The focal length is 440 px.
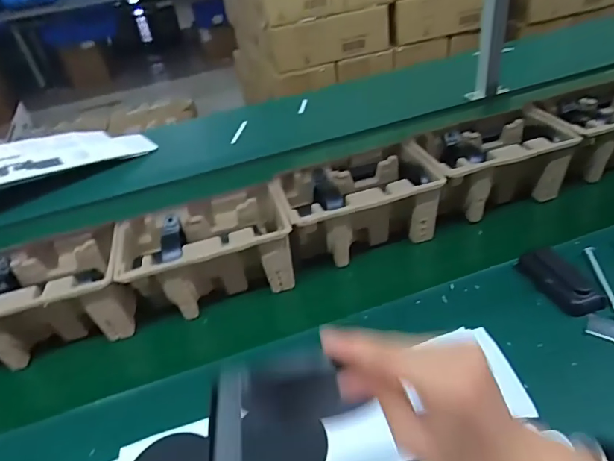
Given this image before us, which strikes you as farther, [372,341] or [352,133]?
[352,133]

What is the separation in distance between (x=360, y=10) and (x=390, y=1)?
0.13 metres

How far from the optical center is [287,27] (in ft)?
5.62

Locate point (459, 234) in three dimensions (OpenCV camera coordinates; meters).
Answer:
(0.243, 0.006, 0.690)

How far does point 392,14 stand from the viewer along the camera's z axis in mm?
1786

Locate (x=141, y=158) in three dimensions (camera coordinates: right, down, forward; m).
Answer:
(-0.406, -0.177, 1.082)

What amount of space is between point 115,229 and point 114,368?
0.19m

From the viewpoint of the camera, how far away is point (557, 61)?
1101mm

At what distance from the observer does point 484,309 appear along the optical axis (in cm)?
53.9

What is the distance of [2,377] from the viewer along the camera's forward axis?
588 millimetres

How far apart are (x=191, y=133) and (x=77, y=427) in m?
0.78

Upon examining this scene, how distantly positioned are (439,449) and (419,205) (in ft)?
1.39

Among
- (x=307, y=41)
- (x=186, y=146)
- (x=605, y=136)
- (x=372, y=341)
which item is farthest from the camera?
(x=307, y=41)

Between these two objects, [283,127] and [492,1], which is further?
[283,127]

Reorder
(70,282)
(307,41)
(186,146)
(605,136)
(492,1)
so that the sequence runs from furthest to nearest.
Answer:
(307,41) > (186,146) > (492,1) > (605,136) > (70,282)

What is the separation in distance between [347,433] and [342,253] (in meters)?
0.27

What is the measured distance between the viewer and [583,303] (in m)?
0.50

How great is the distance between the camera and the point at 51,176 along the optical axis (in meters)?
1.01

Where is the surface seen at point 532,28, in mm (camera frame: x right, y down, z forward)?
(1075, -961, 2057)

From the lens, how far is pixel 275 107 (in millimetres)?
1175

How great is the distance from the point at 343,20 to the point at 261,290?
146.3 centimetres

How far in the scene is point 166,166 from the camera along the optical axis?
43.25 inches

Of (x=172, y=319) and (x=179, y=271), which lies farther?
(x=172, y=319)
